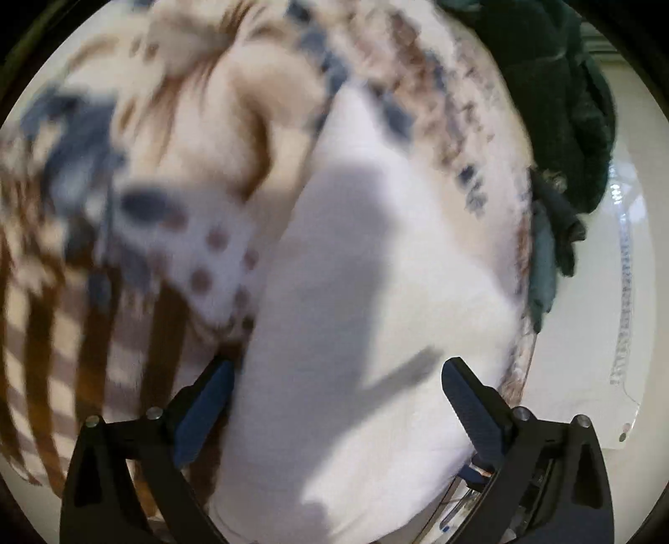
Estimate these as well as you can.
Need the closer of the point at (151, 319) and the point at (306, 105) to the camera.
The point at (151, 319).

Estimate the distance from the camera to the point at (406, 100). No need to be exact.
162mm or so.

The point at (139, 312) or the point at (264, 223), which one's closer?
The point at (139, 312) is the nearer one.

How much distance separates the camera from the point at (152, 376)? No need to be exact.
Roughly 85mm from the viewpoint.

